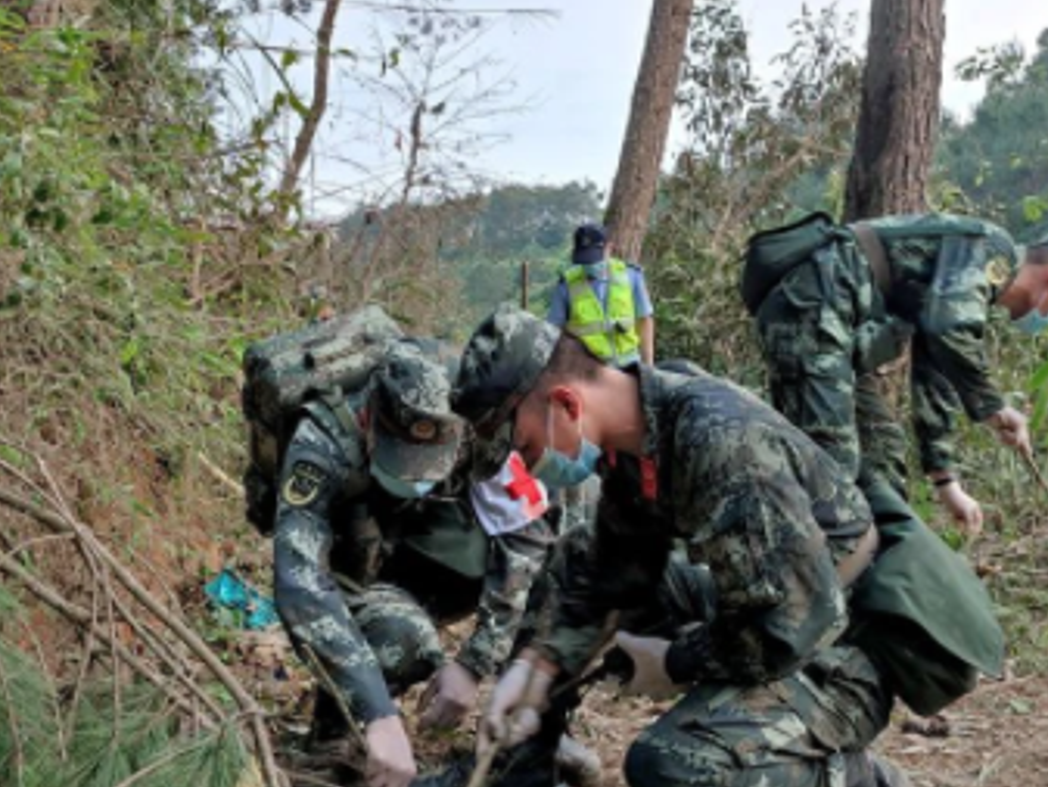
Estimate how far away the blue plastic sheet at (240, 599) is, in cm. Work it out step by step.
Edges: (209, 578), (273, 626)
Real size ≈ 27.5 cm
Apparent size = √((273 - 209)² + (626 - 578)²) = 80 px
Focal length ≈ 1330 px
Depth = focal length · real size / apparent size = 1330 · 27.5 / 80 = 457.2 cm
